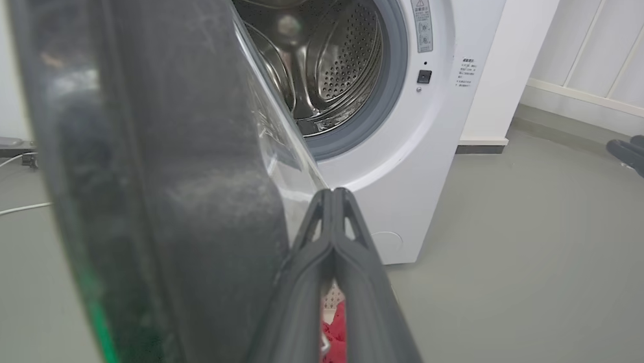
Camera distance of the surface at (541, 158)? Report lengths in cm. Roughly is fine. 134
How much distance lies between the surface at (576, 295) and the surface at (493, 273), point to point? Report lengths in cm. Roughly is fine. 21
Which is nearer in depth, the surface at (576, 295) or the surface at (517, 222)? surface at (576, 295)
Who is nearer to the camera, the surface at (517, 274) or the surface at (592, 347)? surface at (592, 347)
